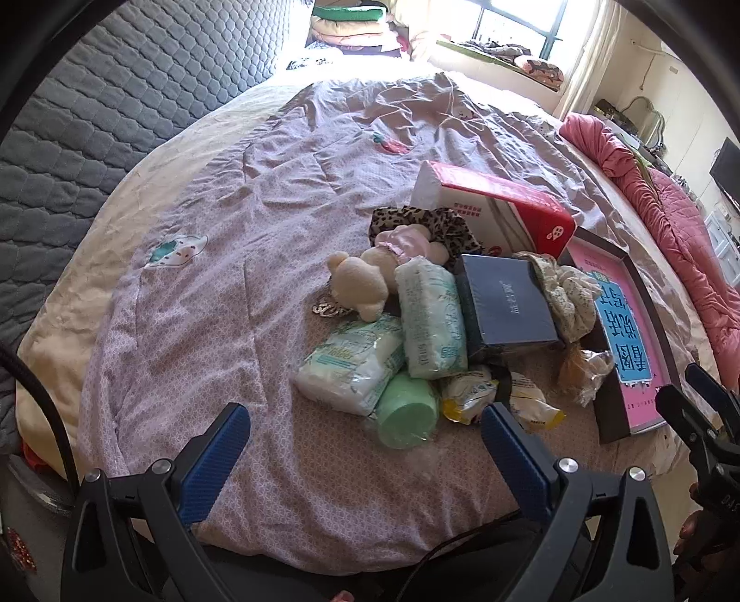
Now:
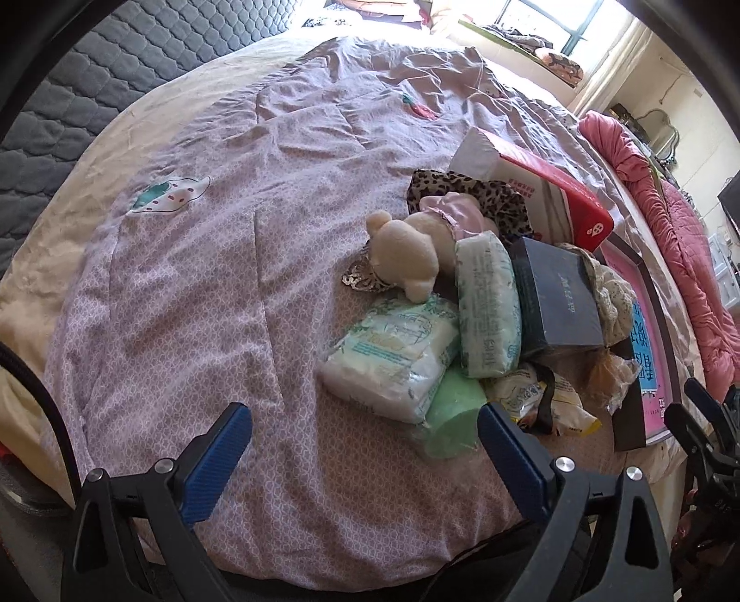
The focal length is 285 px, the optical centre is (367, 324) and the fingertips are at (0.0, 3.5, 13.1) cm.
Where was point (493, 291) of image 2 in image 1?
[423, 304]
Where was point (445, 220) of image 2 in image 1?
[391, 251]
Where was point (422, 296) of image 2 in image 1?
[372, 316]
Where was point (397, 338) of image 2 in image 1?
[349, 350]
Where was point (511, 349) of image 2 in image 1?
[445, 351]
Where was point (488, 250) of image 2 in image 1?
[417, 272]
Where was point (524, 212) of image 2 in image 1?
[467, 231]
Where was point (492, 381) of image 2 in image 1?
[447, 382]
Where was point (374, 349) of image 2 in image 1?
[331, 360]
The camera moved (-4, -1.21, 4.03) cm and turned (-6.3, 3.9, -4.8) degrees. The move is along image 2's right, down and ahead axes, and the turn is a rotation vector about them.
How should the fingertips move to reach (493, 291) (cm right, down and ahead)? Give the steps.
In image 1: (423, 304)
Lens distortion: too large to triangulate
Estimated depth ≈ 13.6 cm
Right of the camera ≈ 6.5 cm
Down from the camera ≈ -1.7 cm
Offset = (right, down, depth) - fingertips = (6.5, -1.7, 13.6) - (0.0, 3.5, 13.1) = (6.5, -5.2, 0.5) cm
Between the fingers? no
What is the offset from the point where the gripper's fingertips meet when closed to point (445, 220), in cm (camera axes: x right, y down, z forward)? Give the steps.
In image 1: (391, 251)
Lens distortion: too large to triangulate
Estimated depth ≈ 16.9 cm
Right of the camera ≈ 5.0 cm
Down from the camera ≈ -6.7 cm
Offset = (right, down, depth) - fingertips = (5.0, -6.7, 16.9) - (0.0, 3.5, 13.1) = (5.0, -10.2, 3.8) cm
Between the fingers? no
